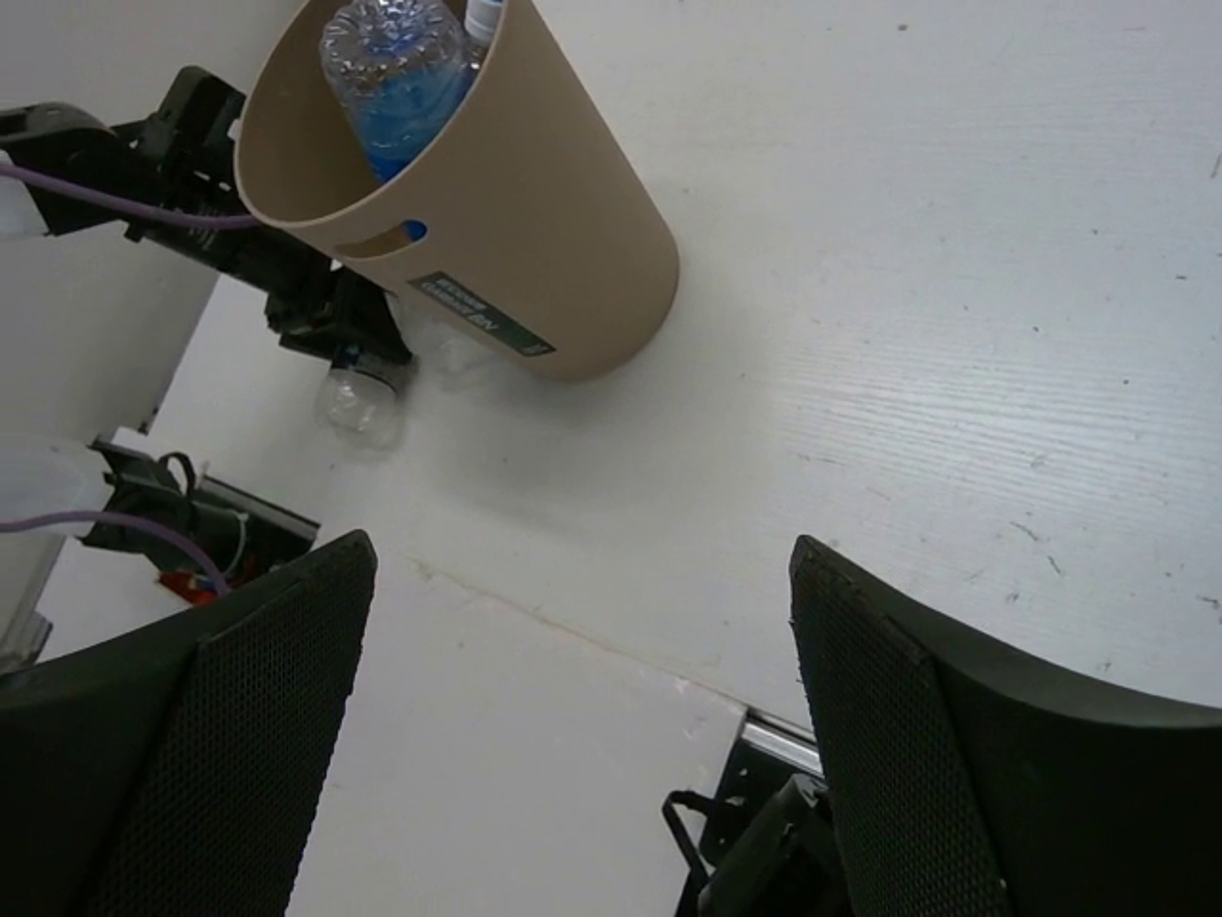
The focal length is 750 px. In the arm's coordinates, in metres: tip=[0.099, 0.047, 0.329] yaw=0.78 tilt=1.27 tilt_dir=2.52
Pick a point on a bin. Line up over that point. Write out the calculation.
Bin: pixel (545, 256)
Where the gripper would land: (874, 672)
Offset right in the picture ≈ -0.134 m
Offset up in the picture ≈ 0.226 m
Picture right, in the arm's axes = (cos(yaw), sin(yaw)) = (cos(0.78), sin(0.78)) = (0.711, 0.703)
Picture up, in the arm's axes = (-sin(yaw), cos(yaw)) = (-0.703, 0.711)
Move = offset right × picture right + offset up × picture up = -0.134 × (0.711, 0.703) + 0.226 × (-0.703, 0.711) = (-0.254, 0.066) m
Target = tip + move = (0.099, 0.047) + (-0.254, 0.066) = (-0.155, 0.113) m
Distance to move = √((-0.254)² + 0.066²) = 0.262 m
Lined up to begin with (within 0.02 m)? 0.262 ≥ 0.02, so no
